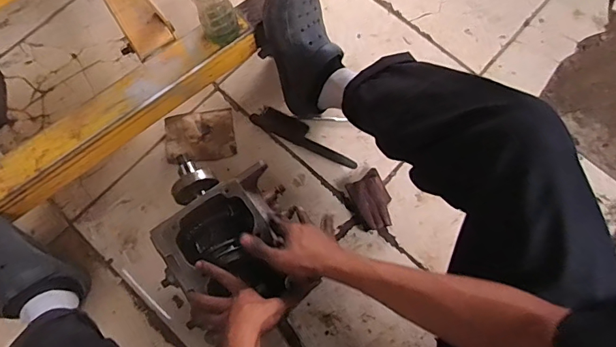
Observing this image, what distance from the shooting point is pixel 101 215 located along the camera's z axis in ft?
2.87

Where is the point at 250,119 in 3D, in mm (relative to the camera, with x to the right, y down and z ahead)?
(-120, -112, 918)

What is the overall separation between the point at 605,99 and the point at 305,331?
2.602 feet

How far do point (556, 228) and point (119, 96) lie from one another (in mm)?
688

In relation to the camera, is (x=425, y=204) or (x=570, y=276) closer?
(x=570, y=276)

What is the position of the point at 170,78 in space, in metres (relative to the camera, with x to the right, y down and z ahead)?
(-0.237, -0.164, 0.761)

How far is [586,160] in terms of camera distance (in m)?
0.90

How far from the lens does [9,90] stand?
0.94m

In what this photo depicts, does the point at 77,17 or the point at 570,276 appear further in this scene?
the point at 77,17

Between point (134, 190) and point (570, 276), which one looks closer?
point (570, 276)

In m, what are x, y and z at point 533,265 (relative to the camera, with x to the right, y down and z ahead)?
(0.247, 0.100, 0.483)

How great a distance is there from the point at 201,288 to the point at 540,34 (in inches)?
35.57

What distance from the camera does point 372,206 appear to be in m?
0.85

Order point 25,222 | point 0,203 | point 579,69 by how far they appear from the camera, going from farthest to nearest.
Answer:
point 579,69 → point 25,222 → point 0,203

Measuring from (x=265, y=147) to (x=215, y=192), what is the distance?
0.834ft

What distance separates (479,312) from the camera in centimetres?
44.3

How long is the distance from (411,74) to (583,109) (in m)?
0.49

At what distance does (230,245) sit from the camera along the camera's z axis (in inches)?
26.98

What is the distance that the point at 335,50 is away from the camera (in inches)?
31.77

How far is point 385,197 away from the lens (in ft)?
2.88

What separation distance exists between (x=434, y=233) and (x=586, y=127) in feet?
1.32

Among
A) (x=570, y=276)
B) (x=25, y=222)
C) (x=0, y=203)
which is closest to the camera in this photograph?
(x=570, y=276)

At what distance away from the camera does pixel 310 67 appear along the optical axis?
0.81 meters
